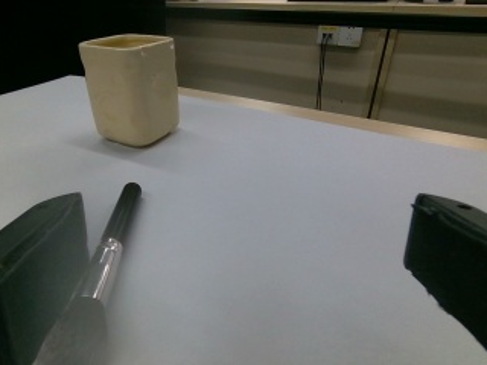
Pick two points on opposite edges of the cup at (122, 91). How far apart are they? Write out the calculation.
Physical span: about 9.7 cm
Edges: (90, 97), (177, 83)
Span in pixels = sqrt((177 - 90)^2 + (97 - 83)^2) = 88 px
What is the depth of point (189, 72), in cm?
175.1
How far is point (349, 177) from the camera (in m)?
0.31
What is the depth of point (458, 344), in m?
0.17
